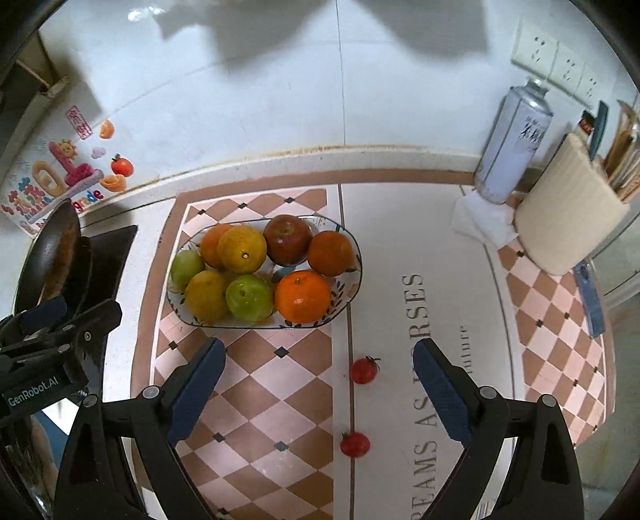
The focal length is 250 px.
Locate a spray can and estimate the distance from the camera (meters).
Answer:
(513, 144), 0.248 meters

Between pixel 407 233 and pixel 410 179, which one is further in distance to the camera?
pixel 410 179

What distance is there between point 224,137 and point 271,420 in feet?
1.402

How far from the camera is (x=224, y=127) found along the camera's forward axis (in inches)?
13.02

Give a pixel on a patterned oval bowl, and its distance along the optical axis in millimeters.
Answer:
[348,294], 292 millimeters

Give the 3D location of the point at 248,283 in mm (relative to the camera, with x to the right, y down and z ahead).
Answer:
(-76, 12, 262)

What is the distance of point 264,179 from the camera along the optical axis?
1.394 ft

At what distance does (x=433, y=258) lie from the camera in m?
0.327

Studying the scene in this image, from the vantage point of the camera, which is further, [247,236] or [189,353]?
[189,353]

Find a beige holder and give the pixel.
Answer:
(568, 224)

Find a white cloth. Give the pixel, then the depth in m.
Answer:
(480,220), 0.330 m

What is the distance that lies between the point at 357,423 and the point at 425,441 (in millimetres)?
90

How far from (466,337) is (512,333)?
8.3cm

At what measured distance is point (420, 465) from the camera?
21.0cm

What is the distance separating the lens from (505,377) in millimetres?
240

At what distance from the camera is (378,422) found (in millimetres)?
243

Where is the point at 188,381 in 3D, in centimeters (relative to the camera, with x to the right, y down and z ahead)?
(-4.9, 4.2, 7.8)

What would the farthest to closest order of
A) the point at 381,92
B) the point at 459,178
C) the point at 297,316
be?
the point at 459,178 > the point at 381,92 > the point at 297,316

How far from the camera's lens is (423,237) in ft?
1.128

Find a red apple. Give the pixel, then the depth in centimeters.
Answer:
(287,239), 28.8 centimeters

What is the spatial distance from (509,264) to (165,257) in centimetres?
57.8

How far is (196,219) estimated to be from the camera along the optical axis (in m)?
0.405

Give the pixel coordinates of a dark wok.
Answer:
(51,255)
